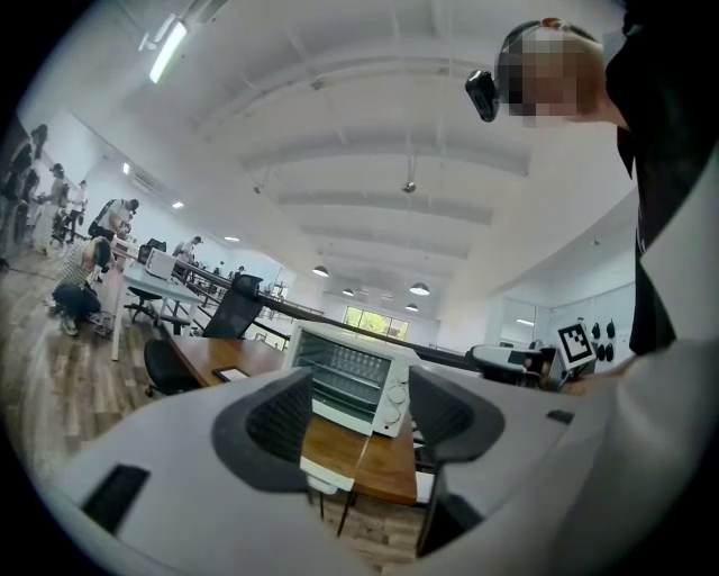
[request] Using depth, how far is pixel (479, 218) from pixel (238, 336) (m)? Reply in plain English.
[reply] About 4.13 m.
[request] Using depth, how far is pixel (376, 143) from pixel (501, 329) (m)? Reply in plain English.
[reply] About 4.08 m.
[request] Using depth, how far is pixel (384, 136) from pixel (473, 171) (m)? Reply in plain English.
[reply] About 1.47 m.
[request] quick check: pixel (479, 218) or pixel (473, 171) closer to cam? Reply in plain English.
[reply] Going with pixel (473, 171).
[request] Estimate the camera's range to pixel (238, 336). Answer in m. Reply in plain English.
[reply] Maybe 0.95 m.
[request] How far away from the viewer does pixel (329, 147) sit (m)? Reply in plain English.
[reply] Depth: 2.45 m.
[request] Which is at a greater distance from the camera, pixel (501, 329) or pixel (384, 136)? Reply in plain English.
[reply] Pixel (501, 329) is the more distant one.
